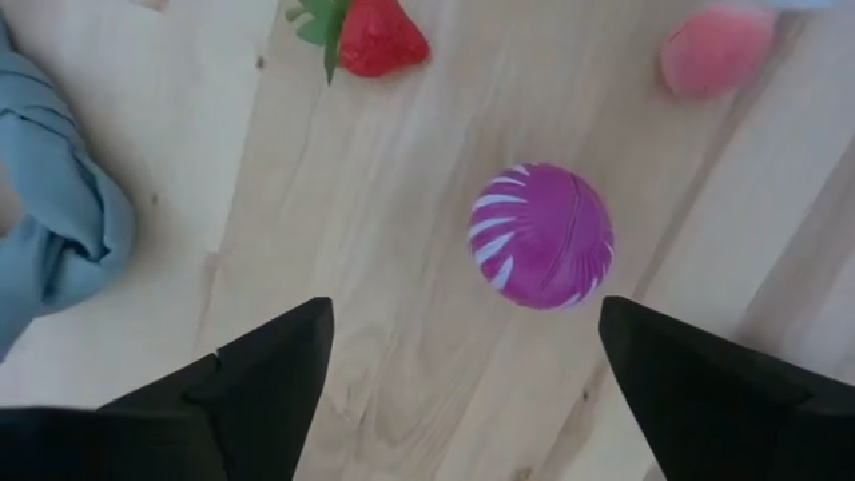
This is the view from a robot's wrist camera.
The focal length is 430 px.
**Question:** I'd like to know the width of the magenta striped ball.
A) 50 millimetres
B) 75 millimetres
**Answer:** A

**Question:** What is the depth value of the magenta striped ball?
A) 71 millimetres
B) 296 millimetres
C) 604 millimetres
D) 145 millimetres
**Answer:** D

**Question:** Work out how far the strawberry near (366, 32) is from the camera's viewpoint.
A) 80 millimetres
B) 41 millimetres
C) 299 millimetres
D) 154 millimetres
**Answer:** D

